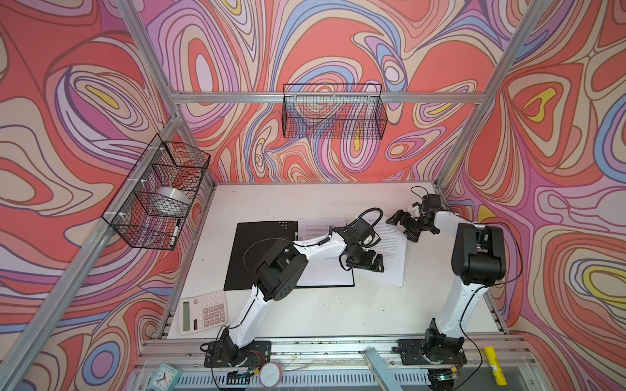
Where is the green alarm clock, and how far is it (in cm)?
(169, 376), 69.1 cm
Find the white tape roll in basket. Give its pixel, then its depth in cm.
(174, 194), 73.9 cm
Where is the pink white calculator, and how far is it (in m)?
(198, 313), 0.803 m
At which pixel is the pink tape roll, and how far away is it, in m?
(268, 370), 0.681 m
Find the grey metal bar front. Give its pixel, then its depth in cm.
(376, 360), 70.4 cm
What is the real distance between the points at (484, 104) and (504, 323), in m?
0.82
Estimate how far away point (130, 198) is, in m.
0.67
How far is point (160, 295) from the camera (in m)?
0.85
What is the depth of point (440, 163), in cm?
121.5
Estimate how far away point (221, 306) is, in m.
0.83
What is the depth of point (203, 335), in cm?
78.1
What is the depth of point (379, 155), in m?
1.17
